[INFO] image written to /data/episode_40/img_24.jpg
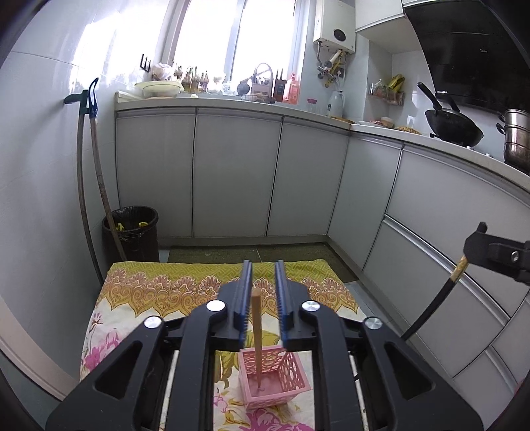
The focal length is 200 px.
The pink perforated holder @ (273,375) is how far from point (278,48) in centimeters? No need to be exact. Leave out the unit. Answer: 192
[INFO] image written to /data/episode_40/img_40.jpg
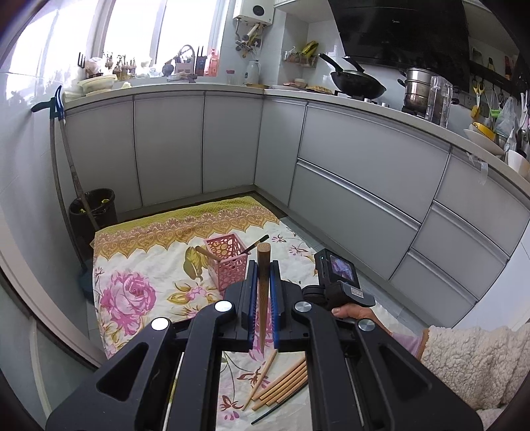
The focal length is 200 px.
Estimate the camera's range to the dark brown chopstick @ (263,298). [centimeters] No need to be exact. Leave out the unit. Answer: 13
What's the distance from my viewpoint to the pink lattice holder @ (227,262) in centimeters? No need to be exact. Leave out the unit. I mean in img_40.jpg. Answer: 39
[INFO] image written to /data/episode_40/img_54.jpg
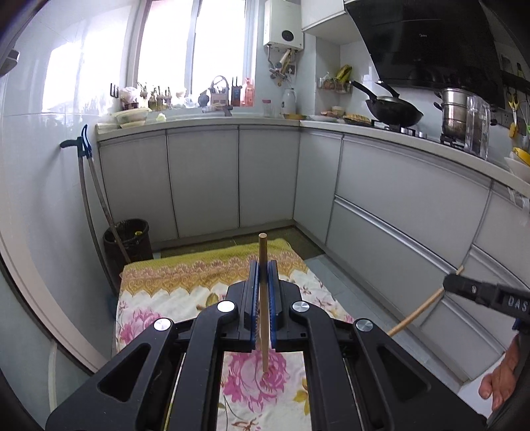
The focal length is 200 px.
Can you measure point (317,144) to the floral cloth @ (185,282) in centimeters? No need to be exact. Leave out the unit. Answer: 97
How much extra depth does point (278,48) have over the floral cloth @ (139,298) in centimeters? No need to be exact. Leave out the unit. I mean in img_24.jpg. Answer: 90
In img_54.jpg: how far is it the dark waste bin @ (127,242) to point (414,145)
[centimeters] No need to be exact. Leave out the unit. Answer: 122
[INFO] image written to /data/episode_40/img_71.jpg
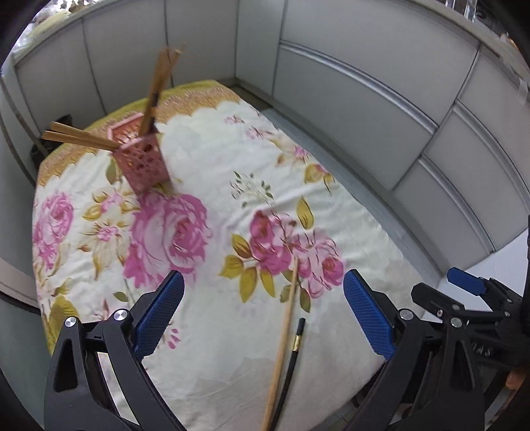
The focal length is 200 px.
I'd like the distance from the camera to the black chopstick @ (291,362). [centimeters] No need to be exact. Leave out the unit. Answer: 19
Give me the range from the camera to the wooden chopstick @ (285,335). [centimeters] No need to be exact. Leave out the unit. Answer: 21
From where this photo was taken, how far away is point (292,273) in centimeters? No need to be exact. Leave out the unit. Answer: 25
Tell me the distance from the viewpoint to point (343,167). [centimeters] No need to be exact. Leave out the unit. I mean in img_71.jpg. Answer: 82
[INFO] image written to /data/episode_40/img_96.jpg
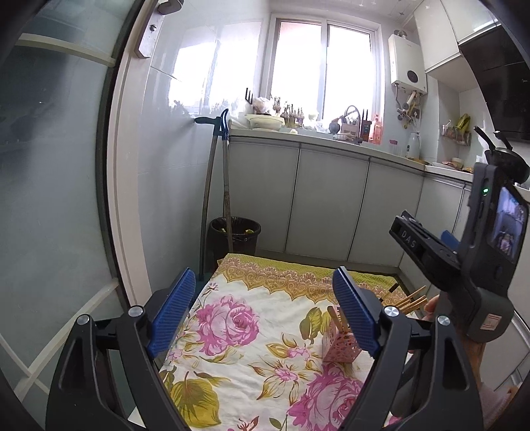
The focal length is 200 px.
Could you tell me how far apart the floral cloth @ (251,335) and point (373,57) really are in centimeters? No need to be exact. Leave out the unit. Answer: 226
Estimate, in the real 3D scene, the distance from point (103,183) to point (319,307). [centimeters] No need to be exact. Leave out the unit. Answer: 54
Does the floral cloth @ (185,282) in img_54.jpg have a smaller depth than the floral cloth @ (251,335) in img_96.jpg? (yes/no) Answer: No.
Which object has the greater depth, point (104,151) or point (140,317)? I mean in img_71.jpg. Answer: point (104,151)
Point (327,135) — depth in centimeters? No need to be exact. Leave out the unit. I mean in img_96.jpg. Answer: 150
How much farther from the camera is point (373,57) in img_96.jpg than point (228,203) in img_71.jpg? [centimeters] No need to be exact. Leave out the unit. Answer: 100
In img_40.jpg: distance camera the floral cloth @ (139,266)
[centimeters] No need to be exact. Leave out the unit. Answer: 44
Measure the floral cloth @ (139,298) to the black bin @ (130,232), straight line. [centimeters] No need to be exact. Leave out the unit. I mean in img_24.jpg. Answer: 37
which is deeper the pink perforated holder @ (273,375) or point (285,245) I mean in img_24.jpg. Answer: point (285,245)
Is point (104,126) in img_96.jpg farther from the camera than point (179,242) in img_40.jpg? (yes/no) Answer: No.
